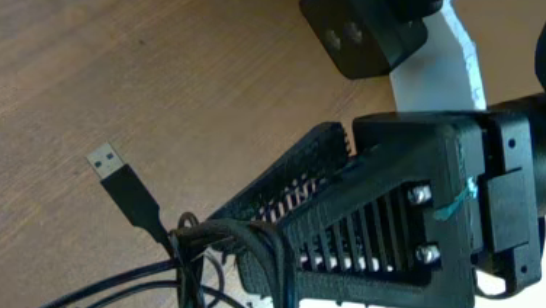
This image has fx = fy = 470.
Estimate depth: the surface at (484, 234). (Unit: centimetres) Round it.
16 cm or so.
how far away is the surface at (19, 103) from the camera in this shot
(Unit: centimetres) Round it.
Approximately 49 cm.
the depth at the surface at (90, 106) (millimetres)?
It's about 529 mm away.
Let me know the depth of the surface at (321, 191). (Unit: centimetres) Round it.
Depth: 15 cm.
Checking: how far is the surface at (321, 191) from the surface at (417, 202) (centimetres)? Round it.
Around 3 cm.
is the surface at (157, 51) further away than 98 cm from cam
no
